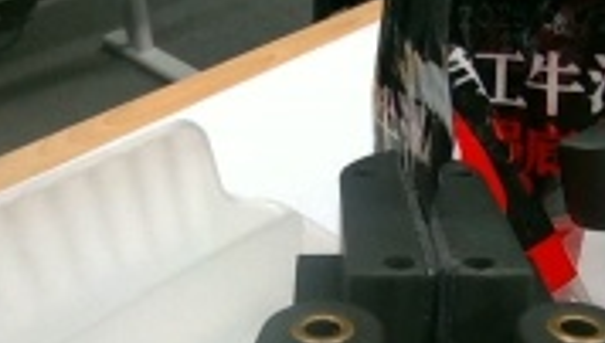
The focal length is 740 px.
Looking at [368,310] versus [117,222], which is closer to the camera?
[368,310]

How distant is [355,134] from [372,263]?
354 millimetres

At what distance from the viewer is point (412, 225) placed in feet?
0.309

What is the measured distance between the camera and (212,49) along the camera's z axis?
77.53 inches

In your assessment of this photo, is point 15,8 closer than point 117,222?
No

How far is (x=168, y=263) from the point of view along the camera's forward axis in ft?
0.928

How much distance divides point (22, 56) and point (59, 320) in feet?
6.020

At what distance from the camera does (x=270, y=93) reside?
0.477 metres

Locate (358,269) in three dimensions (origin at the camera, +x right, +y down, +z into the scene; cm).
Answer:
(0.6, 1.1, 8.3)

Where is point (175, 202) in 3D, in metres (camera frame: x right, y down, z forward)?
(-0.047, 0.012, 0.277)

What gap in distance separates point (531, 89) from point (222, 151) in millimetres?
305

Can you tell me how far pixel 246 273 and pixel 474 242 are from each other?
189 mm

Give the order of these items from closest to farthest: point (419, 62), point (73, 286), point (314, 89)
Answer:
point (419, 62) → point (73, 286) → point (314, 89)

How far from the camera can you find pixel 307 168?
1.343 feet

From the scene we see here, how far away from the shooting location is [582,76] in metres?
0.130

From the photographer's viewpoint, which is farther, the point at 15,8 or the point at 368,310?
the point at 15,8

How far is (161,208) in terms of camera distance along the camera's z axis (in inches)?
10.80

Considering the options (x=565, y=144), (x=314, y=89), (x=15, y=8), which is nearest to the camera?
(x=565, y=144)

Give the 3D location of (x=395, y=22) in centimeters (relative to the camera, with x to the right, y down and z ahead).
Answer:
(1.4, -2.2, 10.8)

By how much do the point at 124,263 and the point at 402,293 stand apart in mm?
204

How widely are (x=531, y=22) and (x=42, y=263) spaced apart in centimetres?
18.3

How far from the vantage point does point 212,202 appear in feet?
0.944

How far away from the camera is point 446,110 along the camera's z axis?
0.097 metres
